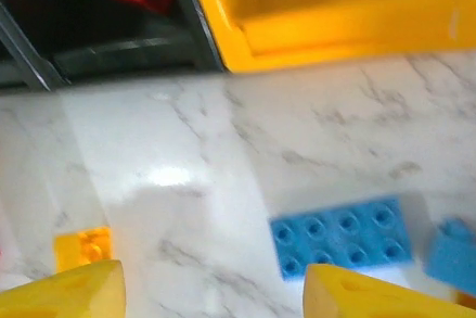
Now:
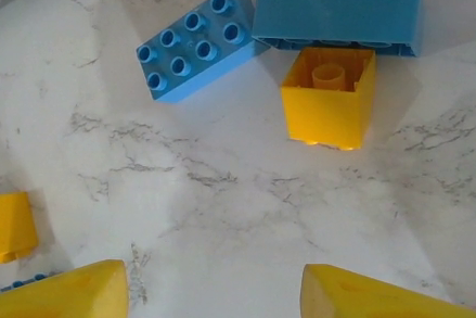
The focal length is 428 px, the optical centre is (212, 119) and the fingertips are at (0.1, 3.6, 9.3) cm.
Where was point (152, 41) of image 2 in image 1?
[292, 222]
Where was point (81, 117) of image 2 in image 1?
[173, 248]
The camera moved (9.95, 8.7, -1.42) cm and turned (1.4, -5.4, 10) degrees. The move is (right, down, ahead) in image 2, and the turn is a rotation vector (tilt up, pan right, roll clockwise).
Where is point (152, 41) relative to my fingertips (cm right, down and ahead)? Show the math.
In image 1: (292, 222)
Lens distortion: small
With the camera's turn undone = (292, 222) rotated by (-1.4, 5.4, -10) degrees = (353, 216)
Disparity in x = 353 − 152 = 201 px
Pixels from centre = 353 − 212 = 141 px
Depth = (focal length × move right − pixels from centre × move ahead) / disparity = (428 × 9.95 − 141 × (-1.42)) / 201 = (4258.6 − (-200.22)) / 201 = 4458.82 / 201 = 22.2 cm
Right of the camera = (x − centre x) × depth / focal length = (152 − 212) × 22.2 / 428 = -3.1 cm
Down from the camera = (y − centre y) × depth / focal length = (41 − 119) × 22.2 / 428 = -4.0 cm
From the fingertips = (right, down, depth) − fingertips = (-3.1, -4.0, 22.2) − (0.1, 3.6, 9.3) = (-3.2, -7.6, 12.9) cm
Between the fingers? no
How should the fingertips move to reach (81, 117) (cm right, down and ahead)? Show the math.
In image 1: (173, 248)
Lens distortion: small
With the camera's turn undone = (173, 248) rotated by (-1.4, 5.4, -10) degrees = (237, 261)
Disparity in x = 237 − 81 = 156 px
Pixels from centre = 237 − 212 = 25 px
Depth = (focal length × move right − pixels from centre × move ahead) / disparity = (428 × 9.95 − 25 × (-1.42)) / 156 = (4258.6 − (-35.5)) / 156 = 4294.1 / 156 = 27.5 cm
Right of the camera = (x − centre x) × depth / focal length = (81 − 212) × 27.5 / 428 = -8.4 cm
Down from the camera = (y − centre y) × depth / focal length = (117 − 119) × 27.5 / 428 = -0.1 cm
From the fingertips = (right, down, depth) − fingertips = (-8.4, -0.1, 27.5) − (0.1, 3.6, 9.3) = (-8.5, -3.7, 18.2) cm
Between the fingers? no
